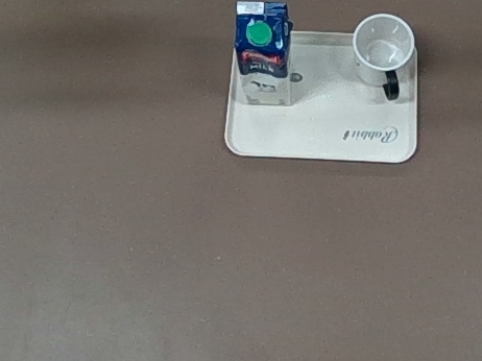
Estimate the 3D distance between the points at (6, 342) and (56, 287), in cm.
10.1
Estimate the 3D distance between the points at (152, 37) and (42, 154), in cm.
26.4
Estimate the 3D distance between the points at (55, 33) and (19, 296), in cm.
43.7
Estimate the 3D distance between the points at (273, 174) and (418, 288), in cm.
28.0
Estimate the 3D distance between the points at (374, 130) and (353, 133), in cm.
3.4
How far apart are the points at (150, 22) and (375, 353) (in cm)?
65.1
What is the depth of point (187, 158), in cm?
110.1
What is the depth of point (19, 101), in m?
1.14
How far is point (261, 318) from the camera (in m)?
1.01
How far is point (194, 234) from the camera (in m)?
1.06
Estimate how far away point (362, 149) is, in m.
1.10
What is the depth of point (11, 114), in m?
1.14
